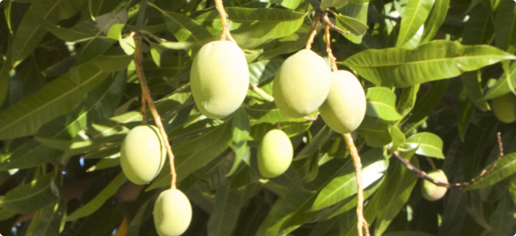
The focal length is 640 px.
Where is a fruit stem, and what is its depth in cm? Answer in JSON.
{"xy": [152, 103], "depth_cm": 79.2}
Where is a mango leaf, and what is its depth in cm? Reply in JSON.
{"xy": [256, 21], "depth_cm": 81.9}
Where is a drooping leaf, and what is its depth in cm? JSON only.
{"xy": [98, 198], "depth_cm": 103.9}
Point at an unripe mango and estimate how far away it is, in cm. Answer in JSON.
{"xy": [218, 79], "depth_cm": 68.5}
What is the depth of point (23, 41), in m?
1.041
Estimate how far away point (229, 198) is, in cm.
121.7
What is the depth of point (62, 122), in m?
1.032
